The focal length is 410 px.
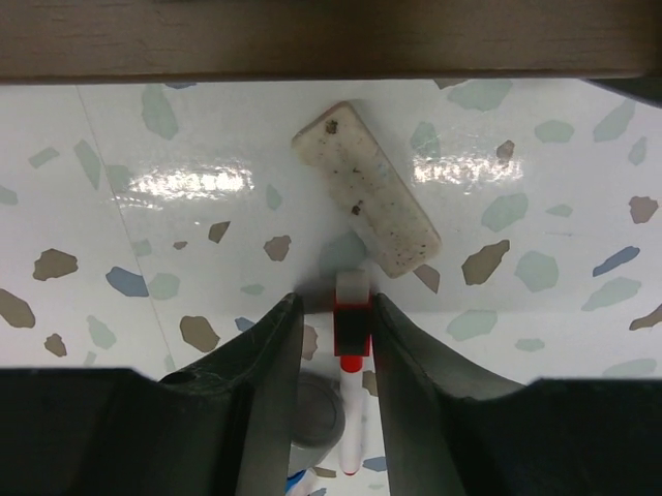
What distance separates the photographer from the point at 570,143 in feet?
0.397

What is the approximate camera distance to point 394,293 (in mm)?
150

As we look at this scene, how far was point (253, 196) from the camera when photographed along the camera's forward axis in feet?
0.429

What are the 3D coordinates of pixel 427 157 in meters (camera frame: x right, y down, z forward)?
(0.027, -0.029, 0.124)

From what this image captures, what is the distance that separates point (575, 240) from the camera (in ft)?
0.451

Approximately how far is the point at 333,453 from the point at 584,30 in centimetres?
19.3

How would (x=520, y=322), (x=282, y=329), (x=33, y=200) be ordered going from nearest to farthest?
(x=282, y=329) < (x=33, y=200) < (x=520, y=322)

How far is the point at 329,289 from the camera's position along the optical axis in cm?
14.9

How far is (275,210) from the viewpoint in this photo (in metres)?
0.133

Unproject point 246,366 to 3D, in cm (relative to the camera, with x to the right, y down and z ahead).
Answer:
(-1.9, 2.3, 8.3)

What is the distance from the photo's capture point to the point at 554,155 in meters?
0.123

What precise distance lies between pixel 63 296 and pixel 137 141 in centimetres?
7.2

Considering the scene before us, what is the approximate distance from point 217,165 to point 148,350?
88 mm

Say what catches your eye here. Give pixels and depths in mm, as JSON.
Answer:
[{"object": "red-and-white pen", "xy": [352, 326], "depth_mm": 143}, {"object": "white speckled block", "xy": [365, 189], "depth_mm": 117}]

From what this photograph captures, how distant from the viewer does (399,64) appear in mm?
70

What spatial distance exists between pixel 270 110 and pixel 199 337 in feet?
0.308

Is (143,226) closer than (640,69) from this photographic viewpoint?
No

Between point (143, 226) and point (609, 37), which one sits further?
point (143, 226)
